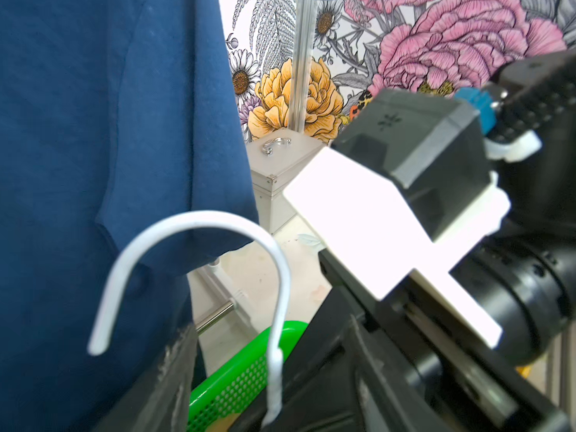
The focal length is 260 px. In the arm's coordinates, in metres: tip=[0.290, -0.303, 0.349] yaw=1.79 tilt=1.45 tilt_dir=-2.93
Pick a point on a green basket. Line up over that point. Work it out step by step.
Green basket: pixel (225, 394)
Going straight down, the gripper lands at: (269, 381)
Offset right in the picture ≈ -0.045 m
Offset up in the picture ≈ 0.085 m, ignoring height (the point only appears below the landing spot because of the viewpoint)
Picture right, in the arm's axes = (cos(yaw), sin(yaw)) = (cos(1.79), sin(1.79)) = (-0.217, 0.976)
Picture up, in the arm's axes = (-sin(yaw), cos(yaw)) = (-0.976, -0.217)
Move = offset right * picture right + offset up * picture up = -0.045 * (-0.217, 0.976) + 0.085 * (-0.976, -0.217) = (-0.073, -0.062) m
New position = tip + move = (0.290, -0.303) + (-0.073, -0.062) = (0.217, -0.365) m
Distance to move = sqrt((-0.073)^2 + (-0.062)^2) = 0.096 m
Lined up before moving (within 0.02 m)? 0.096 >= 0.02, so no
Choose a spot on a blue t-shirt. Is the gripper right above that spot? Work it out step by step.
Blue t-shirt: pixel (75, 135)
Going straight down, the gripper lands at: (269, 381)
Offset right in the picture ≈ -0.146 m
Offset up in the picture ≈ 0.130 m
Picture right, in the arm's axes = (cos(yaw), sin(yaw)) = (cos(1.79), sin(1.79)) = (-0.217, 0.976)
Picture up, in the arm's axes = (-sin(yaw), cos(yaw)) = (-0.976, -0.217)
Move = offset right * picture right + offset up * picture up = -0.146 * (-0.217, 0.976) + 0.130 * (-0.976, -0.217) = (-0.095, -0.171) m
New position = tip + move = (0.290, -0.303) + (-0.095, -0.171) = (0.195, -0.474) m
Distance to move = sqrt((-0.095)^2 + (-0.171)^2) = 0.196 m
Lined up (within 0.02 m)? 0.196 >= 0.02, so no
